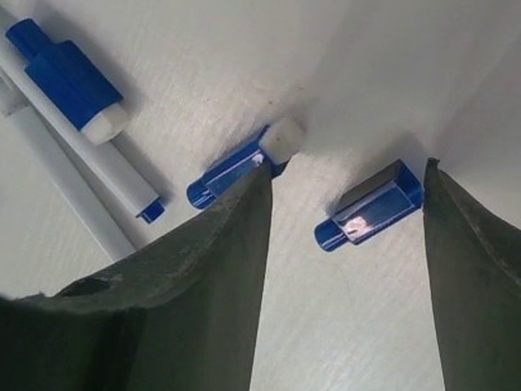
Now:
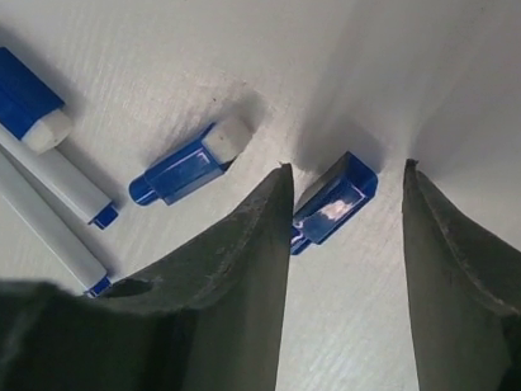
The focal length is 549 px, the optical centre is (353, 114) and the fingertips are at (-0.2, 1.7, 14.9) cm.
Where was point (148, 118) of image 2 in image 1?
[204, 117]
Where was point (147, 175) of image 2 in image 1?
[207, 175]
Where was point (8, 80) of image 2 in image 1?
[72, 72]
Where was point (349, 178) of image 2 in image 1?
[399, 185]
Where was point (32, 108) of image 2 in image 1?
[93, 101]
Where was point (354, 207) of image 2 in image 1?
[399, 215]
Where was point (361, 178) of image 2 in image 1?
[410, 185]
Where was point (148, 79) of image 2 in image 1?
[207, 79]
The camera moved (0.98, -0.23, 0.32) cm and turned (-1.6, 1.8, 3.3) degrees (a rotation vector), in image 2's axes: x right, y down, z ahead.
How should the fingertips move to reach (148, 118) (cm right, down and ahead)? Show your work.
In image 1: (204, 117)
Lens distortion: small
Without the rotation = (204, 117) rotated by (1.6, -1.8, -3.3) degrees = (185, 111)
Shift in x = 185 - 148 = 37 px
Pixels from centre = 185 - 353 = -168 px
Depth = (focal length · move right - pixels from centre · move ahead) / shift = (549 · 0.98 - (-168) · 0.32) / 37 = (538.02 - (-53.76)) / 37 = 591.78 / 37 = 16.0 cm
Right of the camera = (x - centre x) · depth / focal length = (148 - 353) · 16.0 / 549 = -6.0 cm
Down from the camera = (y - centre y) · depth / focal length = (118 - 114) · 16.0 / 549 = 0.1 cm
From the fingertips = (right, down, depth) - fingertips = (-6.0, 0.1, 16.0) - (-0.2, 1.7, 14.9) = (-5.8, -1.6, 1.1) cm
Between the fingers? no
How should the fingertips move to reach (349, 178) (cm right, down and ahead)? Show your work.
In image 1: (399, 185)
Lens distortion: small
Without the rotation = (399, 185) rotated by (1.6, -1.8, -3.3) degrees = (385, 167)
Shift in x = 385 - 349 = 36 px
Pixels from centre = 385 - 353 = 32 px
Depth = (focal length · move right - pixels from centre · move ahead) / shift = (549 · 0.98 - 32 · 0.32) / 36 = (538.02 - 10.24) / 36 = 527.78 / 36 = 14.7 cm
Right of the camera = (x - centre x) · depth / focal length = (349 - 353) · 14.7 / 549 = -0.1 cm
Down from the camera = (y - centre y) · depth / focal length = (178 - 114) · 14.7 / 549 = 1.7 cm
From the fingertips = (right, down, depth) - fingertips = (-0.1, 1.7, 14.7) - (-0.2, 1.7, 14.9) = (0.1, 0.0, -0.2) cm
Between the fingers? yes
